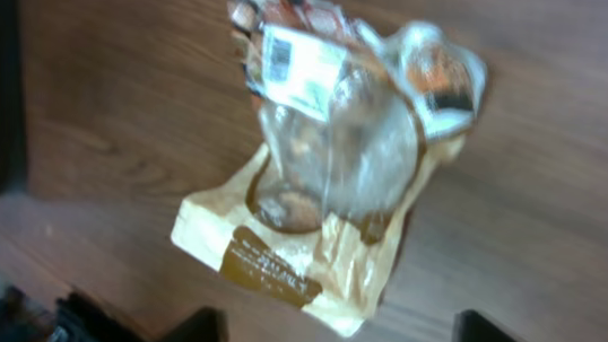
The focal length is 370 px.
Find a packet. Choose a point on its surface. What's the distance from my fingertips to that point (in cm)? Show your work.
Where the fingertips would meet: at (347, 327), depth ≈ 9.5 cm
Packet: at (365, 98), depth ≈ 19.1 cm
Forward = object depth − fingertip depth = 19.1 − 9.5 = 9.6 cm
Right of the fingertips ≈ 0.9 cm
Down from the fingertips ≈ -8.4 cm
Total distance = √(forward² + right² + down²) = √(9.6² + 0.9² + (-8.4)²) = 12.8 cm
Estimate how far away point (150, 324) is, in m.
0.374
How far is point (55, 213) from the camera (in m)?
0.400
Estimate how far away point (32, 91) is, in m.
0.365
